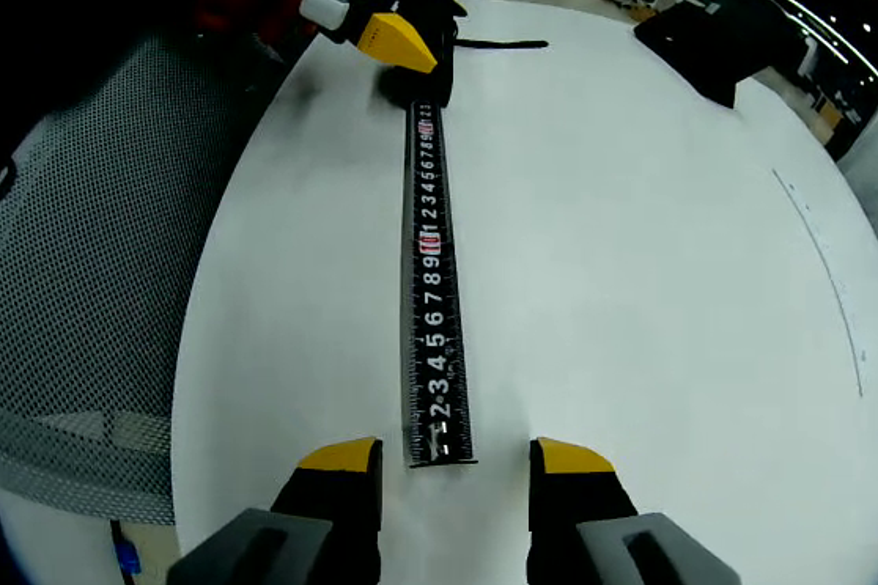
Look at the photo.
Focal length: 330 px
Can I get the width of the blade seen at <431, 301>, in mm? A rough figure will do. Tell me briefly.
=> Maybe 27 millimeters.
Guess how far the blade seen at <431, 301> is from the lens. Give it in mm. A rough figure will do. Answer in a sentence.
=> The depth is 149 millimeters.
